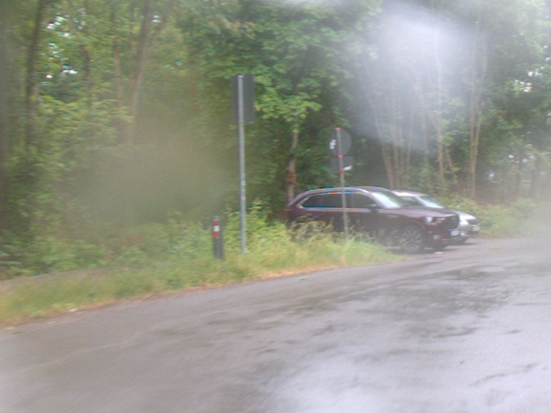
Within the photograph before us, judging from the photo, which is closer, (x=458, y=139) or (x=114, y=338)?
(x=114, y=338)

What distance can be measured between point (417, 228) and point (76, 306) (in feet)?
52.2

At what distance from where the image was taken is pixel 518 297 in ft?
45.7

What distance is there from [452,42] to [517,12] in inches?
158

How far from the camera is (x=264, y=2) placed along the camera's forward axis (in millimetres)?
42593

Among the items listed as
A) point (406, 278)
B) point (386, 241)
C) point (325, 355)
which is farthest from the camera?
point (386, 241)

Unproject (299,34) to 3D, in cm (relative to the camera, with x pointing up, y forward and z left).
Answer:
(643, 4206, -94)

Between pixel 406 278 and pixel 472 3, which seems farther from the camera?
pixel 472 3

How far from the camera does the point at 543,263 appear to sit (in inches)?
772

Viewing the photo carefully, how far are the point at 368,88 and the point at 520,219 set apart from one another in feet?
51.5

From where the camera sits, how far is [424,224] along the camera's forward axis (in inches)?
1108

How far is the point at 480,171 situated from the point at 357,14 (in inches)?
379

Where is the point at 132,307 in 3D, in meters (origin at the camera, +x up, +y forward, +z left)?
(-1.22, 13.78, 1.81)

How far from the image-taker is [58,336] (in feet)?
36.1

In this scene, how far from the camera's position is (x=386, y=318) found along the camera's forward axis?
11.8m

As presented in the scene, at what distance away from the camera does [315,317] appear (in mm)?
12084

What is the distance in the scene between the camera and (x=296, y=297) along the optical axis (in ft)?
47.2

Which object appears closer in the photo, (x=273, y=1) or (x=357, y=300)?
(x=357, y=300)

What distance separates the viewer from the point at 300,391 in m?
8.31

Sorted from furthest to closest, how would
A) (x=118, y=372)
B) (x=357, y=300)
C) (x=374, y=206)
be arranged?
(x=374, y=206)
(x=357, y=300)
(x=118, y=372)

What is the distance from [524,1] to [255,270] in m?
30.8

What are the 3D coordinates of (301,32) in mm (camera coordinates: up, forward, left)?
(6456, 41885, -1002)

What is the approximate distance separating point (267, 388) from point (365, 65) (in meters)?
43.2
